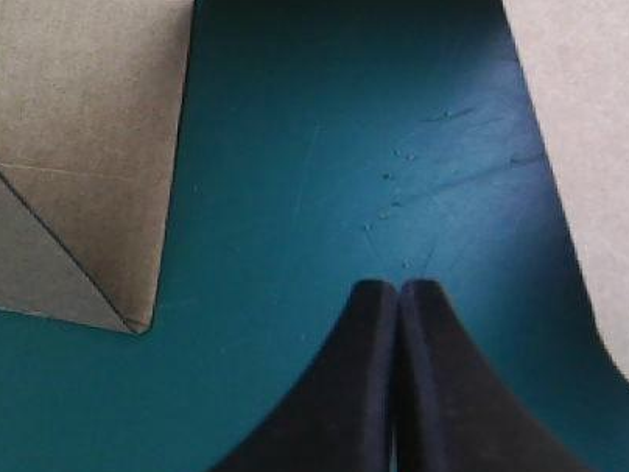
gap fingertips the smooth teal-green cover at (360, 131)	0.117 m
